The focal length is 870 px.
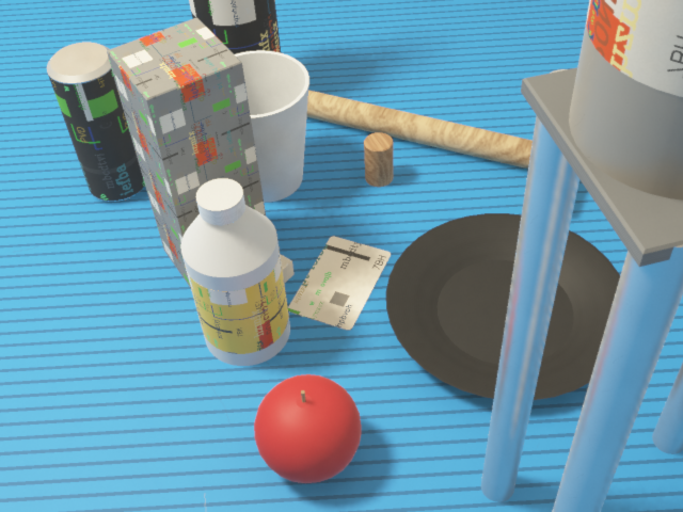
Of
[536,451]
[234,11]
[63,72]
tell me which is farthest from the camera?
[234,11]

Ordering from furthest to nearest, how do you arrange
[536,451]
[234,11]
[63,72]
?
[234,11]
[63,72]
[536,451]

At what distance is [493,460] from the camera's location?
52.4 cm

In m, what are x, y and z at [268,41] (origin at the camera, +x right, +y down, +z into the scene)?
(-0.066, -0.195, 0.786)

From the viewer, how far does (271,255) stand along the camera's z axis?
22.76 inches

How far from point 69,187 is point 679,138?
0.620m

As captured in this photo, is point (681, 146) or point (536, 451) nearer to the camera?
point (681, 146)

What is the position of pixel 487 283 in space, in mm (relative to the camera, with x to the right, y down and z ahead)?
(114, 21, 677)

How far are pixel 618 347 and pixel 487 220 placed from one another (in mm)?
394

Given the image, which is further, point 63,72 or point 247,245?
point 63,72

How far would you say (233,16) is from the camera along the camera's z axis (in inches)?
29.54

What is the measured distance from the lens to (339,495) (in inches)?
22.28

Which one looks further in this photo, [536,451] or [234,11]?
[234,11]

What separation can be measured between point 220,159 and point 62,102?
0.169m

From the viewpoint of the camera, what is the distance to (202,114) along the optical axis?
0.570 m

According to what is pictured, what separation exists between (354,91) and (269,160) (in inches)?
7.17

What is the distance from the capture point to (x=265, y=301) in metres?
0.597

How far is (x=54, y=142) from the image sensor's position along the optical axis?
2.705ft

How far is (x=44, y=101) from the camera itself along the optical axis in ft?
2.849

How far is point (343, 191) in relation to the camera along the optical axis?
76.0 cm

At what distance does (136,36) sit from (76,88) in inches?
11.46

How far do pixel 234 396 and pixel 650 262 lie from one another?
1.314 feet

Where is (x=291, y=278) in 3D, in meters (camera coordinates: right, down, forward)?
(-0.040, 0.018, 0.694)
